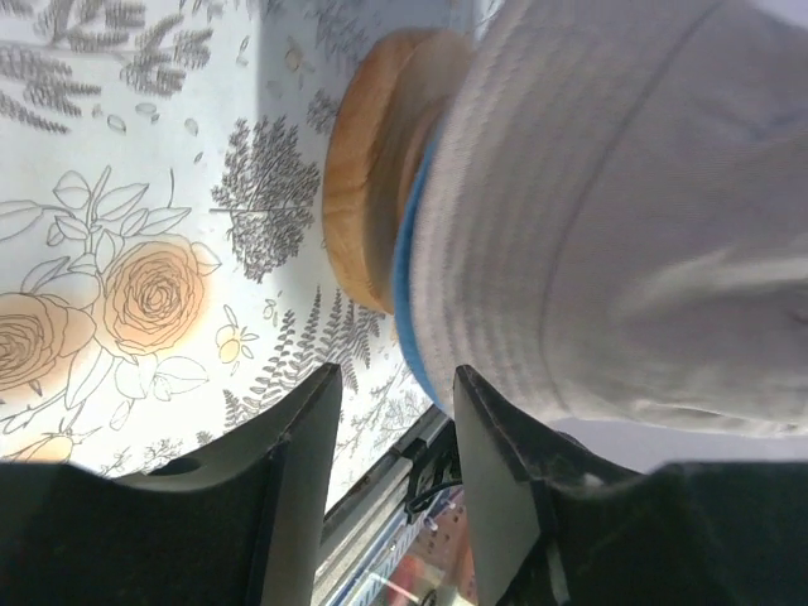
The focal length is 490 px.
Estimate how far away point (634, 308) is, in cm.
15.3
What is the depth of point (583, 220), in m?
0.16
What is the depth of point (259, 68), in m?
0.17
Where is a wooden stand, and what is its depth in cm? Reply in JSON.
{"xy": [402, 87], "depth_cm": 21.5}
